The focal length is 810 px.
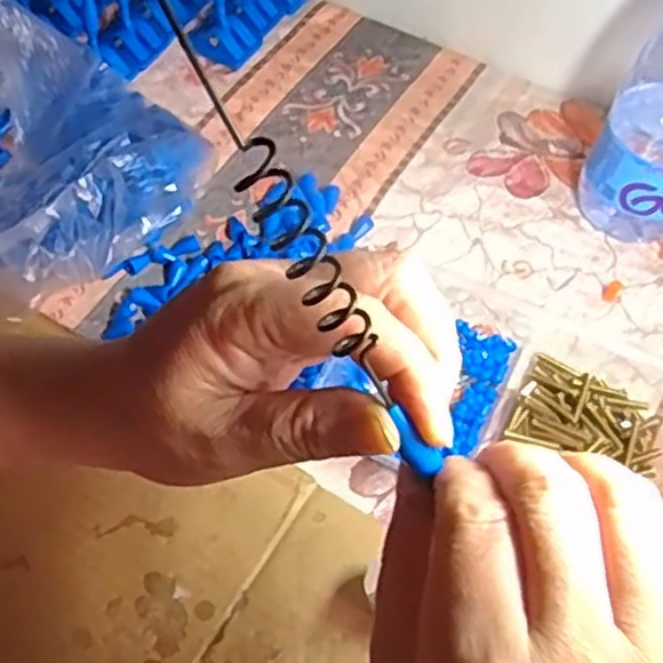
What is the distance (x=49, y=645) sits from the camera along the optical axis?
33.1 cm

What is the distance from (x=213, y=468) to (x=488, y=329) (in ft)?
0.790

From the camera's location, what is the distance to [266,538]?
368 millimetres

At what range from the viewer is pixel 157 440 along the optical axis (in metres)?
0.233

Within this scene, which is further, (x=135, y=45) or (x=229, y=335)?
(x=135, y=45)

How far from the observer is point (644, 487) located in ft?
0.623

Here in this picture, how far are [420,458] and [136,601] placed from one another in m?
0.188

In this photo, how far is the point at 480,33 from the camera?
0.571m

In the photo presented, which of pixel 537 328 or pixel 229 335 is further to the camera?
pixel 537 328

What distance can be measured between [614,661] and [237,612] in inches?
8.18

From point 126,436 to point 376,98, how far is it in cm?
37.0

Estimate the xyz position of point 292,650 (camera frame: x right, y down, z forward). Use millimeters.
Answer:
(-17, 138, 340)

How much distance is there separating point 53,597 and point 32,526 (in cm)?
3.6

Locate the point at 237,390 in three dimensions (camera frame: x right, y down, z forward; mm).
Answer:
(-27, 17, 231)

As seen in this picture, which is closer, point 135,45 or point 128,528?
point 128,528

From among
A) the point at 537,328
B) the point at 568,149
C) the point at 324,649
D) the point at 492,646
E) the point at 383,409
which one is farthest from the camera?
the point at 568,149

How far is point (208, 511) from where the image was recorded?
373 millimetres

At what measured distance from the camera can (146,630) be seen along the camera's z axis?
1.112 ft

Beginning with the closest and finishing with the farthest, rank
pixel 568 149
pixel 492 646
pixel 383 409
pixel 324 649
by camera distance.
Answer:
pixel 492 646 → pixel 383 409 → pixel 324 649 → pixel 568 149

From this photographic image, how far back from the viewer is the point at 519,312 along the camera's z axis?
0.452 meters

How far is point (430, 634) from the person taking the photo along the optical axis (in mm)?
183

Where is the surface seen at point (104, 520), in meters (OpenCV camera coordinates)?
(-0.105, 0.088, 0.364)

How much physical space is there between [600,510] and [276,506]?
21.1cm
